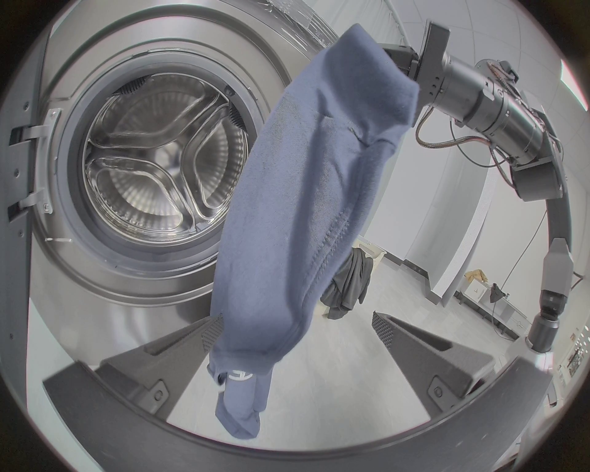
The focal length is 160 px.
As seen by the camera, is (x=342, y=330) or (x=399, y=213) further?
(x=399, y=213)

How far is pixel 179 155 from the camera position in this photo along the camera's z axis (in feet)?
1.164

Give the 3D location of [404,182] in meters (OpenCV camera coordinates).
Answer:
(1.565, -0.759, 1.947)

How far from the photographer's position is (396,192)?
202.7 centimetres

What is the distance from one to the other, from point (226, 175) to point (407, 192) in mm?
2349

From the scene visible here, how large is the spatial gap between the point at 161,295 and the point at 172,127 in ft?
1.343

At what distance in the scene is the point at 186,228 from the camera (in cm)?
46.7

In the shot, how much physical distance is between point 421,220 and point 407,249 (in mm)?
449

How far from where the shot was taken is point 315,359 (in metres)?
0.459

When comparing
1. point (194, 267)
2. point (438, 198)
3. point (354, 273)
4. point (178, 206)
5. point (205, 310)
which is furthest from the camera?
point (438, 198)

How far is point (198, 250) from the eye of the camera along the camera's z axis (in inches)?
9.99

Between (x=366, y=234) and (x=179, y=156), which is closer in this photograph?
(x=179, y=156)

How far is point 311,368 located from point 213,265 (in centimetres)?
45.4

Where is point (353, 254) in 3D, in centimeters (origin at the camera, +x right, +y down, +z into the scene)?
(20.0, 6.8, 53.1)

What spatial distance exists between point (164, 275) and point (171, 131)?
37.0 cm

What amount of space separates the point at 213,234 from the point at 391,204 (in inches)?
95.40

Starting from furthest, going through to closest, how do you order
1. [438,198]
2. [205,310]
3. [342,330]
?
[438,198] → [342,330] → [205,310]

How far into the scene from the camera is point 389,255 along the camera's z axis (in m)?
2.129

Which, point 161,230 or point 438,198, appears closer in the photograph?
point 161,230

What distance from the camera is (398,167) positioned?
198.2cm

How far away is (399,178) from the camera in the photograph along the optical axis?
1.988 m

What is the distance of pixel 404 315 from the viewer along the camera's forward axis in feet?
2.883

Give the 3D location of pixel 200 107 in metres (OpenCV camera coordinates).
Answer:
(-0.266, -0.358, 0.330)
